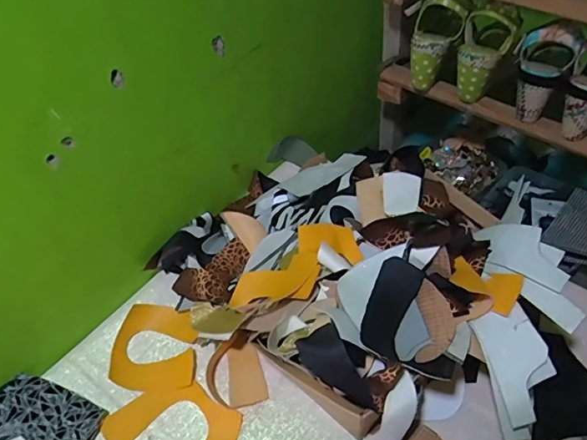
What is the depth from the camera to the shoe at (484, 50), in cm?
73.0
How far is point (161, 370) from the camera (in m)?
0.63
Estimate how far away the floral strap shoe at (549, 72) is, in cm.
69.6
